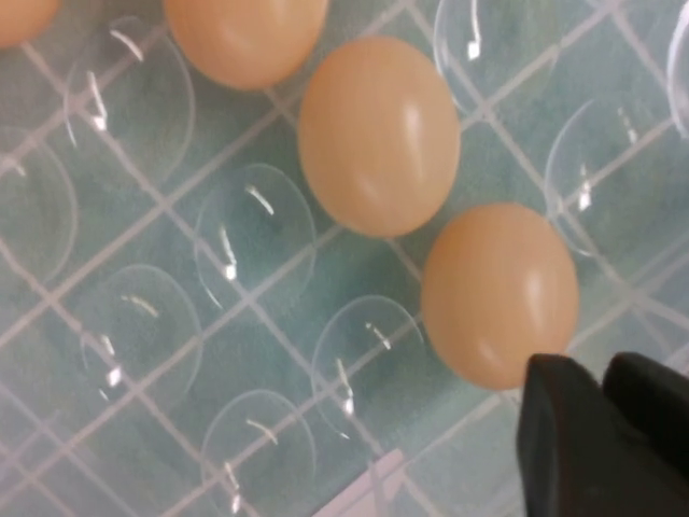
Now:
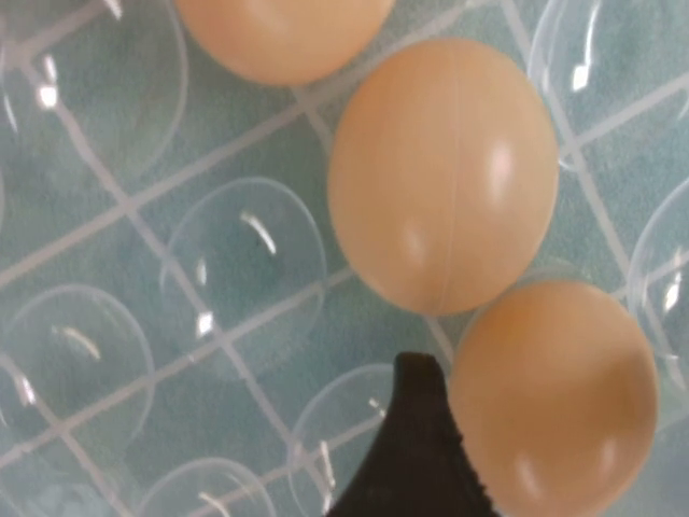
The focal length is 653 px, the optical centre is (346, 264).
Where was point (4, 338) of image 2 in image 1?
[86, 321]
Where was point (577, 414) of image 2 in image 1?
[507, 287]
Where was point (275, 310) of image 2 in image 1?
[284, 269]
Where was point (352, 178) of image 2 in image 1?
[314, 141]
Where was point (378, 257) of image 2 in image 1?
[342, 194]
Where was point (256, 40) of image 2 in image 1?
[234, 57]
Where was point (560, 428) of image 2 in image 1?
[496, 299]
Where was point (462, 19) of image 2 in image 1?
[385, 29]
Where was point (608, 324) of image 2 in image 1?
[523, 222]
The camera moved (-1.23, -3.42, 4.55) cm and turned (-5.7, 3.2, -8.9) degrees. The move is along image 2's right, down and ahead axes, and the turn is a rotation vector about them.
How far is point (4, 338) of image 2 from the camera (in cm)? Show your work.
Same point in image 1: (86, 321)
Lens distortion: small
With the camera's turn undone = (86, 321) rotated by (5.7, -3.2, 8.9) degrees = (42, 212)
Disparity in y = 212 − 338 = -126 px
Pixels from centre = 212 − 264 = -52 px
Depth = (focal length × move down − pixels from centre × move ahead) ÷ disparity = (653 × (-3.42) − (-52) × 4.55) ÷ (-126) = (-2233.26 − (-236.6)) ÷ (-126) = -1996.66 ÷ (-126) = 15.8 cm
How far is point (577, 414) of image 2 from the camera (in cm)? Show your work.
Same point in image 1: (507, 287)
Lens distortion: small
With the camera's turn undone = (507, 287) rotated by (5.7, -3.2, 8.9) degrees = (468, 244)
Disparity in y = 244 − 414 = -170 px
Pixels from centre = 244 − 264 = -20 px
Depth = (focal length × move down − pixels from centre × move ahead) ÷ disparity = (653 × (-3.42) − (-20) × 4.55) ÷ (-170) = (-2233.26 − (-91)) ÷ (-170) = -2142.26 ÷ (-170) = 12.6 cm
